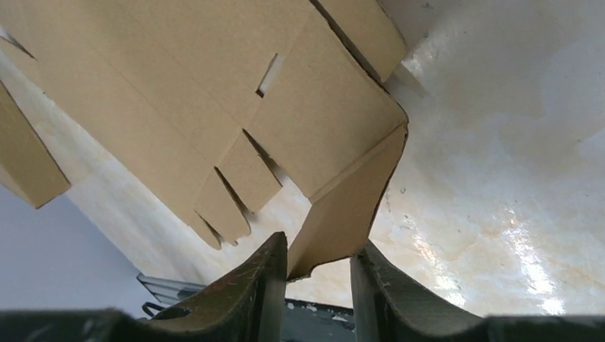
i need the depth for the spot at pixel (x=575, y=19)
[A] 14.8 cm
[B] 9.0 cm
[B] 9.0 cm
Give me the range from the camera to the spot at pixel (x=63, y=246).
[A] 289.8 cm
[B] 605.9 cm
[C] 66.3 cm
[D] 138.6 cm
[C] 66.3 cm
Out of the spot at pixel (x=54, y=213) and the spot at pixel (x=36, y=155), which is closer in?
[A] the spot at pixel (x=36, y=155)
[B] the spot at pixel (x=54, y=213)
[A] the spot at pixel (x=36, y=155)
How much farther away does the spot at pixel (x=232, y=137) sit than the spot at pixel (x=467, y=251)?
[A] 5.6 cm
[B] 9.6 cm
[A] 5.6 cm
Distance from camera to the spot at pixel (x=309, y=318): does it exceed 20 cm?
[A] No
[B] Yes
[B] Yes
